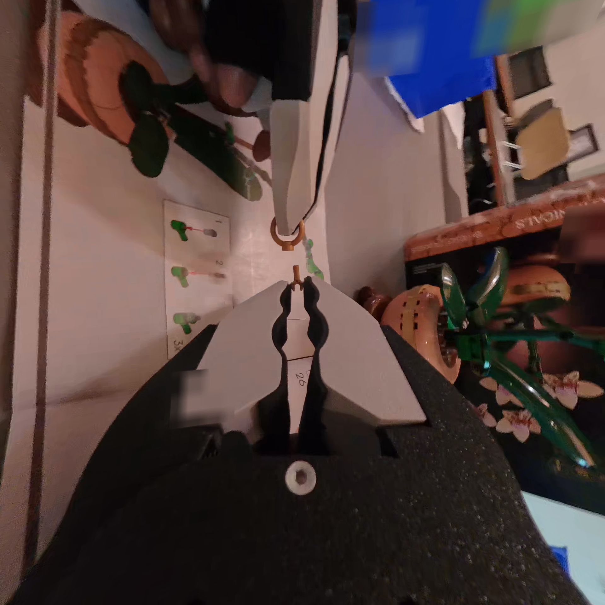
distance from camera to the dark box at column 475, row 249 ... 28 cm
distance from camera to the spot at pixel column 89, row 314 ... 10 cm
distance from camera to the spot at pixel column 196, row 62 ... 11 cm
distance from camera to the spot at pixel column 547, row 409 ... 16 cm
